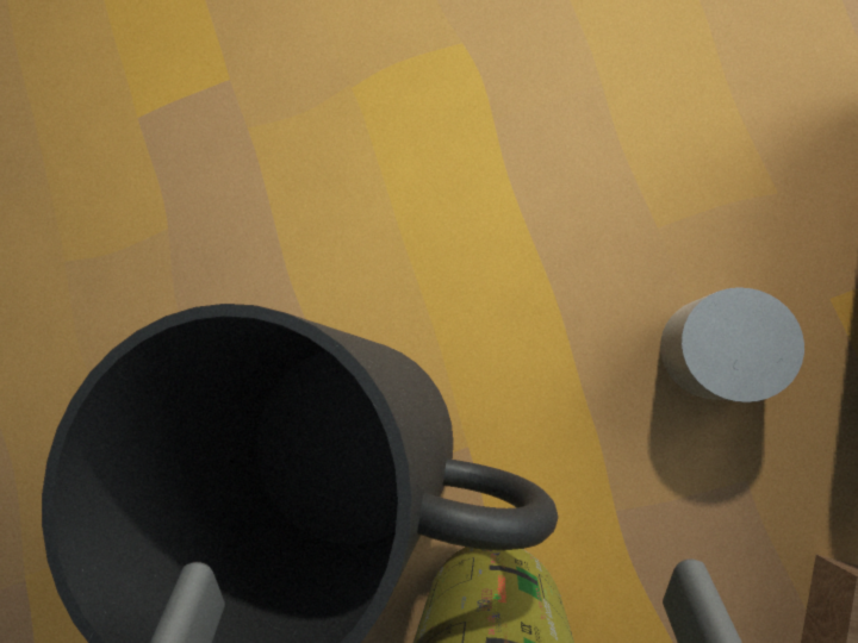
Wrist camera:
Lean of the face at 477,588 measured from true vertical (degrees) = 0
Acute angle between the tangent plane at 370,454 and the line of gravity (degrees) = 90
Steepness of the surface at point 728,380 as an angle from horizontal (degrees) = 0
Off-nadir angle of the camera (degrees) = 10
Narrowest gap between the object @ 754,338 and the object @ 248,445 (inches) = 2.7
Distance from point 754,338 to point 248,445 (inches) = 7.9
